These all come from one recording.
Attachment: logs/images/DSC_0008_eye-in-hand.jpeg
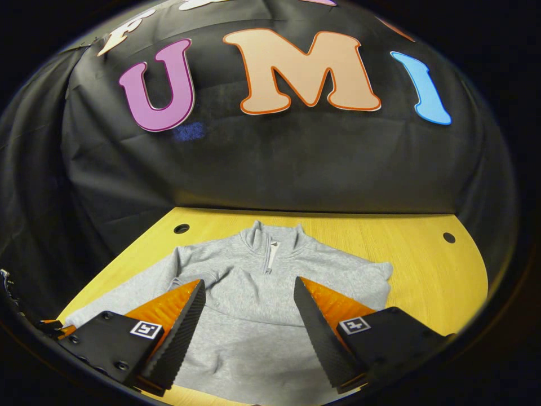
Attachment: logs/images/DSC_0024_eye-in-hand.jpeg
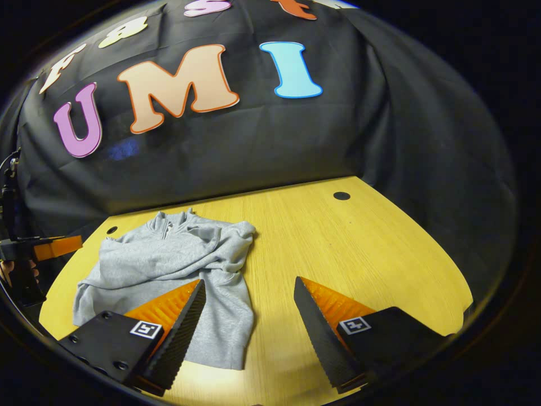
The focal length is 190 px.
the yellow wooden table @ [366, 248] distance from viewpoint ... 340 mm
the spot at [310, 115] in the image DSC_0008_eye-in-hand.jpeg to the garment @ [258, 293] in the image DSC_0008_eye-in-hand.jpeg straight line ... 472 mm
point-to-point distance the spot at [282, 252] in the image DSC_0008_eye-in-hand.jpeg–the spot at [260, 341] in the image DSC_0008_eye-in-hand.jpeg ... 238 mm
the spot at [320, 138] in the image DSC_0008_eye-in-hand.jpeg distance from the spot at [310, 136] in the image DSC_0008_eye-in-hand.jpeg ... 26 mm
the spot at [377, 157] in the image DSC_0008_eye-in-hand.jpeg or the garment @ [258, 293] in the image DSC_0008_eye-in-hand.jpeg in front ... The garment @ [258, 293] in the image DSC_0008_eye-in-hand.jpeg
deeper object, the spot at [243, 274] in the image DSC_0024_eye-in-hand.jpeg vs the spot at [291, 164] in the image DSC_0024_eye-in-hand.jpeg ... The spot at [291, 164] in the image DSC_0024_eye-in-hand.jpeg
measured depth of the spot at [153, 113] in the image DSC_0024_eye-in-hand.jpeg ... 436 mm
